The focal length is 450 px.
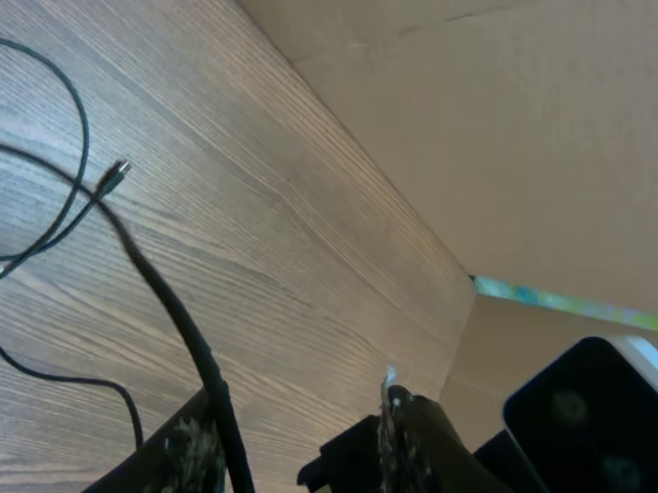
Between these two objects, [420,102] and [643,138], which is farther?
[420,102]

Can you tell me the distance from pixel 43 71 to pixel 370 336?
0.618m

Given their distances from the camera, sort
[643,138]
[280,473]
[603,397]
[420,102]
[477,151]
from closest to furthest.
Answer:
[603,397]
[643,138]
[420,102]
[477,151]
[280,473]

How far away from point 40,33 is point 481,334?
0.986 metres

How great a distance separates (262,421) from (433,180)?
0.454 meters

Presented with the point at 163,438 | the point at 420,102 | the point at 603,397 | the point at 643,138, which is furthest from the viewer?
the point at 420,102

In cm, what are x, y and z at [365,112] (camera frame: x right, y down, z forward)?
(5.1, -19.0, 63.4)

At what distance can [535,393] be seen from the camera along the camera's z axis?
0.442ft

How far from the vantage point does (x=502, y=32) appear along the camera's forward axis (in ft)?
1.402

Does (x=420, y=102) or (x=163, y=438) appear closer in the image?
(x=163, y=438)

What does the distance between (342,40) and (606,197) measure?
391 millimetres

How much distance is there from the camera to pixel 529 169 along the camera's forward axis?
0.597 m

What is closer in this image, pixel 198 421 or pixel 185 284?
pixel 198 421

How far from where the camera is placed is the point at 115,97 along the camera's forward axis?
43.9cm

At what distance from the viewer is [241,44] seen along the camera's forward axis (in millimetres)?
537

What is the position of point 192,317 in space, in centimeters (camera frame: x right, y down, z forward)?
(-16.6, 8.6, 53.4)

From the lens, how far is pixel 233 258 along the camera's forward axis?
56.7 cm

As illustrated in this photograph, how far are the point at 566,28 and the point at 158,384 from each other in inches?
21.79

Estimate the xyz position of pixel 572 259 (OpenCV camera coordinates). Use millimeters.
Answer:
(414, 22, 771)

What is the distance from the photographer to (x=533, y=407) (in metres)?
0.135

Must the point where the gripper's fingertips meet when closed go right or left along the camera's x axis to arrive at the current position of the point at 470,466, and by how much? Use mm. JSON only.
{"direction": "right", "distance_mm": 24}

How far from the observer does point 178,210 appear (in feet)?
1.652

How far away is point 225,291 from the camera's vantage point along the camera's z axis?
1.853ft

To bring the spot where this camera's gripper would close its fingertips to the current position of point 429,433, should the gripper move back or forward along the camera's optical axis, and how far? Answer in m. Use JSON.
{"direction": "back", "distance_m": 0.025}

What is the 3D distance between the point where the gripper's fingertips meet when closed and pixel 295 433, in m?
0.654

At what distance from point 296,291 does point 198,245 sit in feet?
0.594

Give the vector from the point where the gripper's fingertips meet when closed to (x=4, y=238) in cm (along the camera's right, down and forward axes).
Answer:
(-28.6, -4.1, 29.0)
